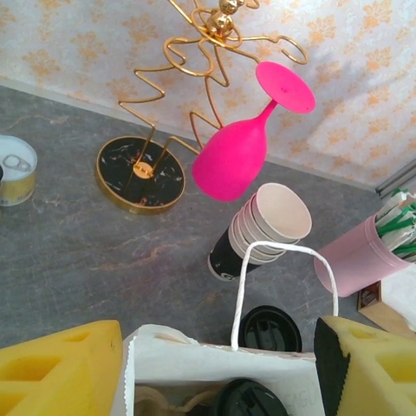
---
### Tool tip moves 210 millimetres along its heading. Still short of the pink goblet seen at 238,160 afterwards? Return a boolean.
True

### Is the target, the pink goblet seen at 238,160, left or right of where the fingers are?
Right.

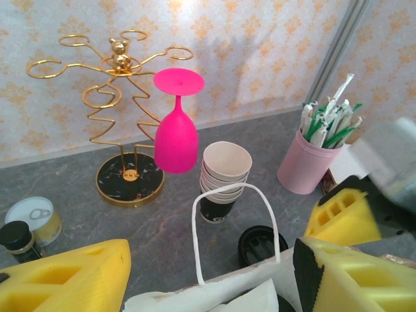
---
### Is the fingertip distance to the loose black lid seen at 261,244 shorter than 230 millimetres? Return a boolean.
False

